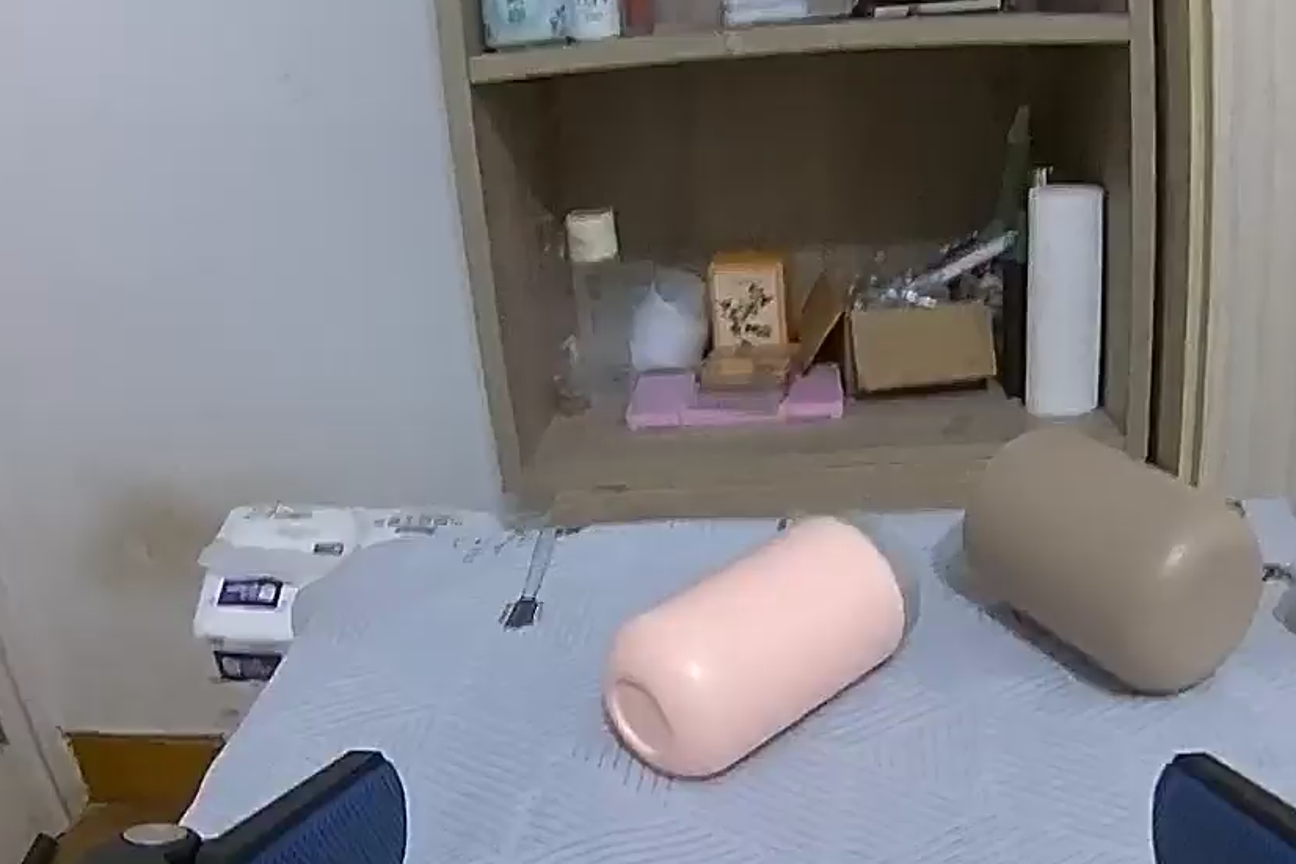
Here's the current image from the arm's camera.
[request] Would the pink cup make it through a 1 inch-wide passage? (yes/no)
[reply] no
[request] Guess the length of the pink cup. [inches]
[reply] 4.6 inches
